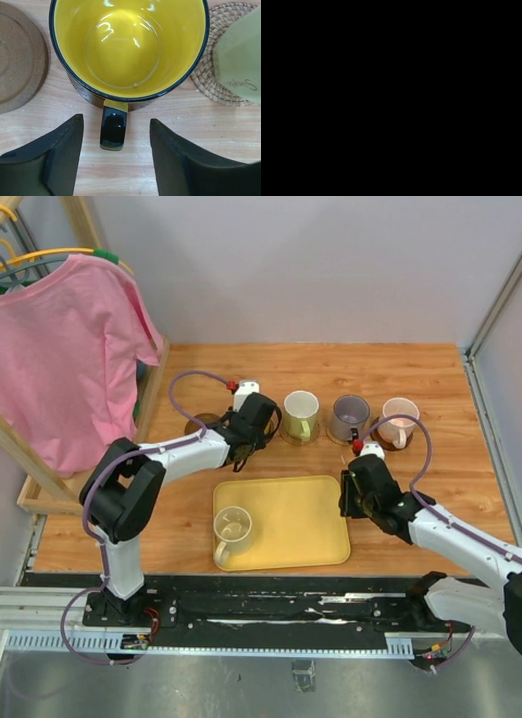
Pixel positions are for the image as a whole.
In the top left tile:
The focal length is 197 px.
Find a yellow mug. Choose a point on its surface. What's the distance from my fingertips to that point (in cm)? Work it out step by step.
Where the fingertips would meet: at (115, 121), depth ≈ 14.9 cm
Yellow mug: at (129, 41), depth ≈ 18.2 cm
Forward = object depth - fingertip depth = 18.2 - 14.9 = 3.3 cm
Right of the fingertips ≈ 1.2 cm
Down from the fingertips ≈ -7.1 cm
Straight-line distance = √(forward² + right² + down²) = √(3.3² + 1.2² + (-7.1)²) = 7.9 cm
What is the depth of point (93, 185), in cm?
20.2
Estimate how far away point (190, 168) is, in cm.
6.7
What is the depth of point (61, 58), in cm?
10.5
